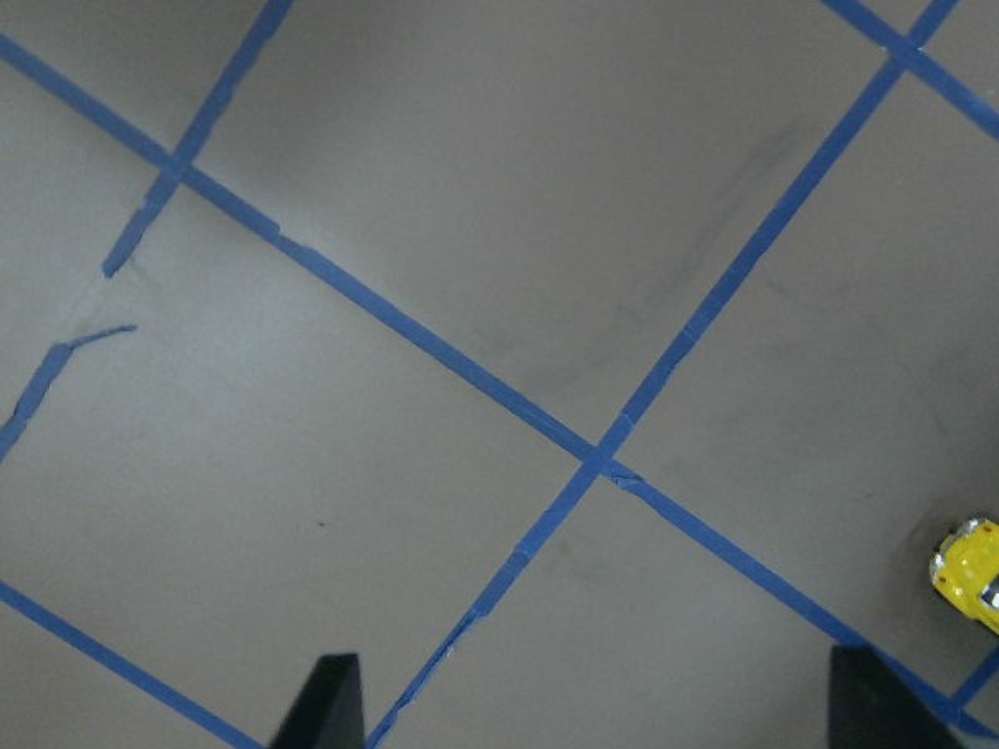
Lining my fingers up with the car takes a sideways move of 210 millimetres to the right.
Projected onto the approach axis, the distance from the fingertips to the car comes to 210 millimetres.
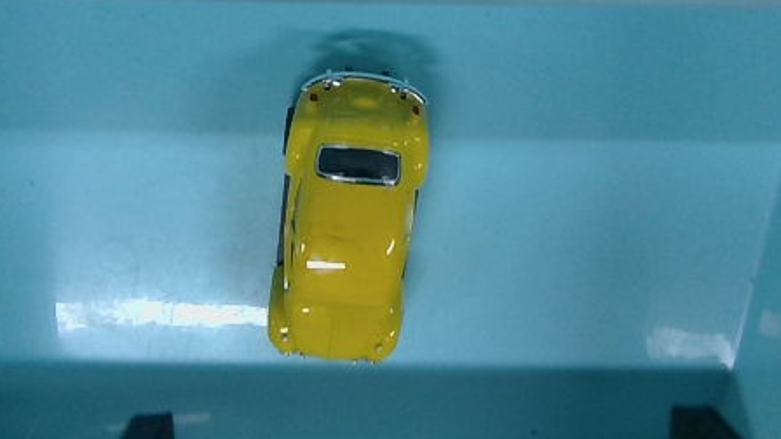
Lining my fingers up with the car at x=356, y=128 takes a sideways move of 13 millimetres to the left.
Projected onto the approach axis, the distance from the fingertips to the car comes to 95 millimetres.
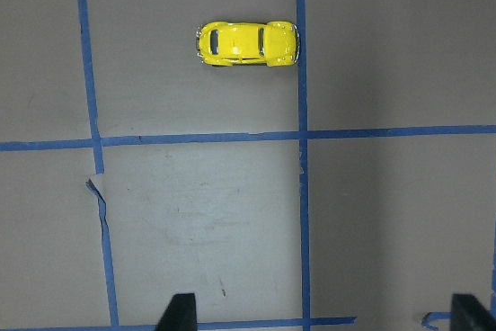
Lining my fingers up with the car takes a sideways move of 81 millimetres to the left.
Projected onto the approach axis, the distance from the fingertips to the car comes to 307 millimetres.
